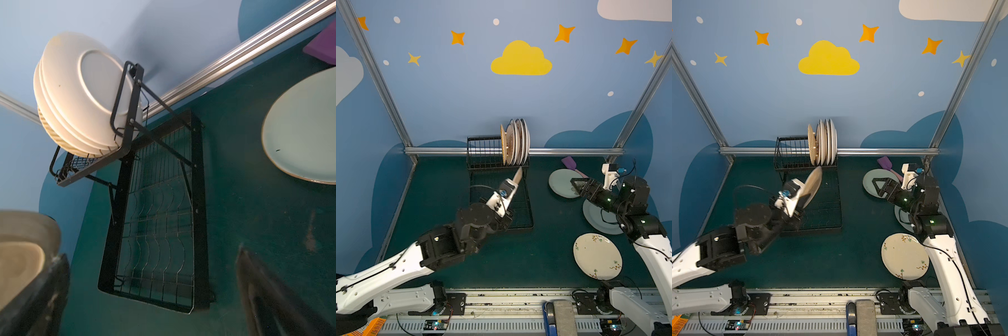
Could you tell me how far to the left or right the pale green flower plate at <331, 122> is from the fingers?
0.305m to the right
What's the along-axis gap between the gripper tips and the pale green flower plate at <331, 122>?
about 0.232m
